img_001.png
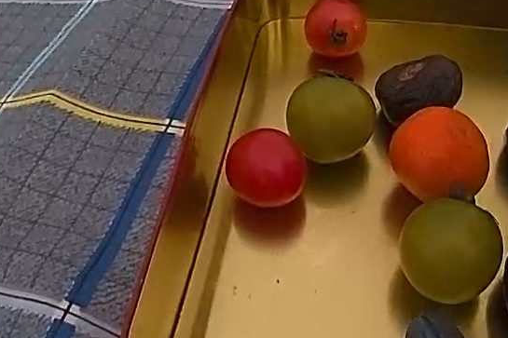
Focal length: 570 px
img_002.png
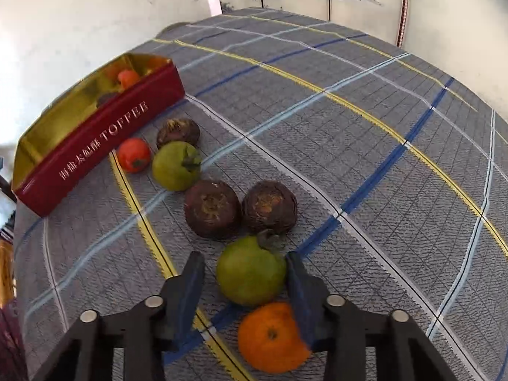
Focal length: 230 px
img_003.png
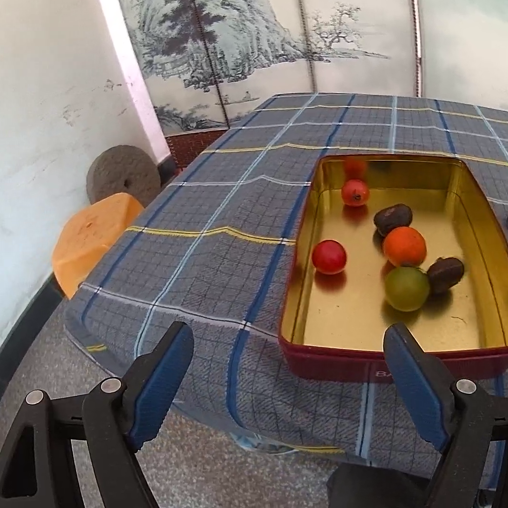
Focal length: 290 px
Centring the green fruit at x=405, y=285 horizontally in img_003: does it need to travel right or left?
left
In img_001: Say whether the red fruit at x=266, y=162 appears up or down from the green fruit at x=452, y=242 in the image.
up
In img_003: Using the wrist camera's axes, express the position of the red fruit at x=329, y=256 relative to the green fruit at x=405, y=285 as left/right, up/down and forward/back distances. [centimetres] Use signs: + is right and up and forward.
[-5.4, 2.2, 3.8]
